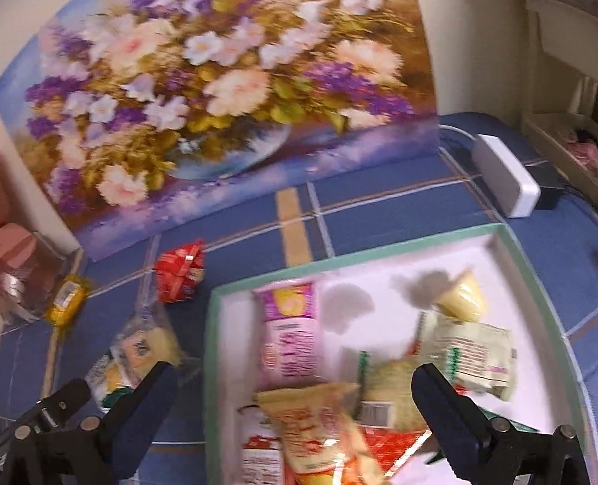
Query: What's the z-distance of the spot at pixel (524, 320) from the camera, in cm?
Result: Its depth is about 18.3 centimeters.
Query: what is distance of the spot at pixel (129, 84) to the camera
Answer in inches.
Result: 10.0 inches or so.
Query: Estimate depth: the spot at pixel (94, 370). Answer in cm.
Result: Depth: 22.9 centimeters.
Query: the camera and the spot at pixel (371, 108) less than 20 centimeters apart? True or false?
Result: False
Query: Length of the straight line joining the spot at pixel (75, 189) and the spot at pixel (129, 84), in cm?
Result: About 18.2 centimeters apart.
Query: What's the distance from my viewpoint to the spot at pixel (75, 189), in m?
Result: I'd estimate 0.319 meters.
